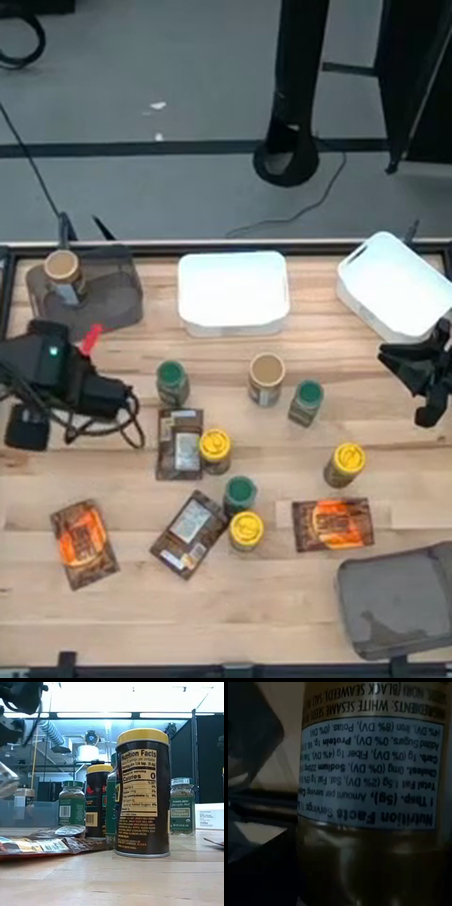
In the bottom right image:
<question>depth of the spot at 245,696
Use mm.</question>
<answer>219 millimeters</answer>
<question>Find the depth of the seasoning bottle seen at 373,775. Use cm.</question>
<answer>6.1 centimeters</answer>
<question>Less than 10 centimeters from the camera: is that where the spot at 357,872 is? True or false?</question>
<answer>true</answer>
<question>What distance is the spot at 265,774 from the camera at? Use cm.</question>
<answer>30.9 centimeters</answer>
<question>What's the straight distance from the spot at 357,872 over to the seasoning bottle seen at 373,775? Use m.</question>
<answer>0.030 meters</answer>
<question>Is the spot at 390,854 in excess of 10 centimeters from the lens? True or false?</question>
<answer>false</answer>
